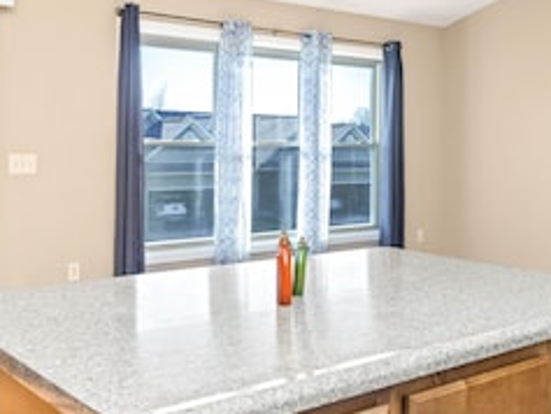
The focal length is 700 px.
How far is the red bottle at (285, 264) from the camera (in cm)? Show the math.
Edges: (285, 232), (285, 306)
Real size ≈ 18.5 cm
Apparent size = 306 - 232 = 74 px
Distance from the camera = focal length * real size / apparent size = 700 * 18.5 / 74 = 175.0 cm
